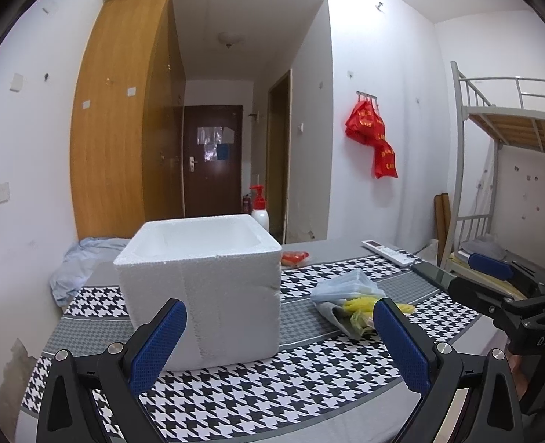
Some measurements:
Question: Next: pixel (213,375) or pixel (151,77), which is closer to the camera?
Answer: pixel (213,375)

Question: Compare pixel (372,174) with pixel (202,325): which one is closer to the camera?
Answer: pixel (202,325)

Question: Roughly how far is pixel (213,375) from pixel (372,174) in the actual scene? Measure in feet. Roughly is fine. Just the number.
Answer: 6

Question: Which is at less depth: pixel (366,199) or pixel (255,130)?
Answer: pixel (366,199)

